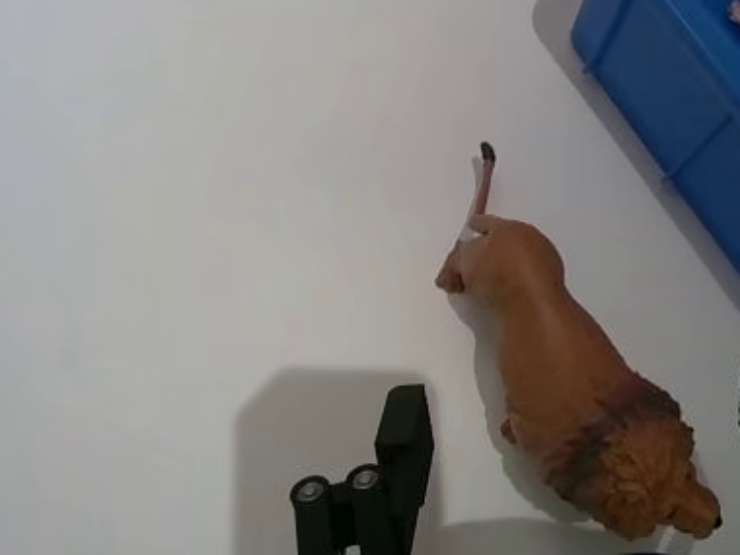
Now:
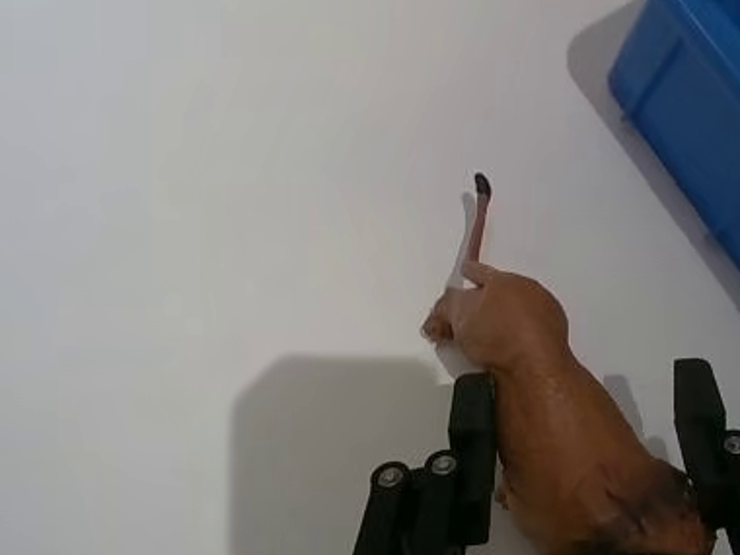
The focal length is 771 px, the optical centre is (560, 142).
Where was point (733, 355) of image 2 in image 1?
[687, 291]
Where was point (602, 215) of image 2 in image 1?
[565, 162]
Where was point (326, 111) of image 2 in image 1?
[302, 65]
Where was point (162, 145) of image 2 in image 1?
[147, 95]
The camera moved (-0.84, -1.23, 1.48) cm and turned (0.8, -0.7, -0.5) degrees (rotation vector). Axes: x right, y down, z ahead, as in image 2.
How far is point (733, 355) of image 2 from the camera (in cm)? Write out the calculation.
In image 1: (687, 291)
Lens distortion: small
Without the rotation = (687, 291) rotated by (-0.8, 0.7, 0.5) degrees = (696, 304)
Shift in y = 304 − 355 = -51 px
Pixels from centre = 304 − 142 = 162 px
Depth = (focal length × move down − pixels from centre × move ahead) / shift = (771 × (-1.23) − 162 × 1.48) / (-51) = (-948.33 − 239.76) / (-51) = -1188.09 / (-51) = 23.3 cm
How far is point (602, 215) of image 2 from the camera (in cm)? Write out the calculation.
In image 1: (565, 162)
Lens distortion: small
Without the rotation = (565, 162) rotated by (-0.8, 0.7, 0.5) degrees = (574, 173)
Shift in y = 173 − 215 = -42 px
Pixels from centre = 173 − 142 = 31 px
Depth = (focal length × move down − pixels from centre × move ahead) / shift = (771 × (-1.23) − 31 × 1.48) / (-42) = (-948.33 − 45.88) / (-42) = -994.21 / (-42) = 23.7 cm
